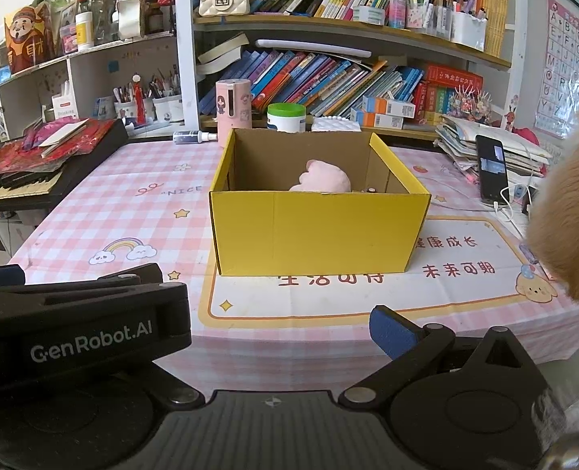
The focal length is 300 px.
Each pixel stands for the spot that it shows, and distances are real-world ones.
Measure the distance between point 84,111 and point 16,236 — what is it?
2.554 feet

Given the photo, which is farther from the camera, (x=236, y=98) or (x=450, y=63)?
(x=450, y=63)

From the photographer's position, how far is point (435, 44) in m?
0.68

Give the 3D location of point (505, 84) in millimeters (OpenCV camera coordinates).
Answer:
(687, -470, 676)

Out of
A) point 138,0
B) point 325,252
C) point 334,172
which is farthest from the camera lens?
point 138,0

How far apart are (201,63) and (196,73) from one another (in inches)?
1.83

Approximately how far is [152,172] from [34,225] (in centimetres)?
89.1

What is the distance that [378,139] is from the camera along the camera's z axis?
45.6 centimetres

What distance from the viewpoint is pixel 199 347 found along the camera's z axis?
297 mm

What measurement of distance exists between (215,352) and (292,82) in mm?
725

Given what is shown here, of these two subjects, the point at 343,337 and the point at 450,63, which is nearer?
the point at 343,337

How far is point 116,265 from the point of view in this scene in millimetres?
366

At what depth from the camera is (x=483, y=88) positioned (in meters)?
0.78

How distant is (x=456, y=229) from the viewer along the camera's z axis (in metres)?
0.47

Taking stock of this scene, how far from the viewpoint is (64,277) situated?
33.6 cm

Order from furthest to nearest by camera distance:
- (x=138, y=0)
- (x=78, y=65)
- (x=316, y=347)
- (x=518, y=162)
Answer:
1. (x=78, y=65)
2. (x=518, y=162)
3. (x=138, y=0)
4. (x=316, y=347)

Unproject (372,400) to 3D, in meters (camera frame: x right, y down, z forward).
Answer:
(0.018, 0.034, 0.055)

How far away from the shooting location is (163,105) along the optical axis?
85.6cm

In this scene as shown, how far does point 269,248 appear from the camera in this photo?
1.118 ft

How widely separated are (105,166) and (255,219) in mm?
545

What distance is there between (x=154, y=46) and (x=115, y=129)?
39.9cm

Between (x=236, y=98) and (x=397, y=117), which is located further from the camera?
(x=397, y=117)

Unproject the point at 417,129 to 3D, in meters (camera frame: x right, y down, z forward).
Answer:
(0.388, -0.315, 0.807)
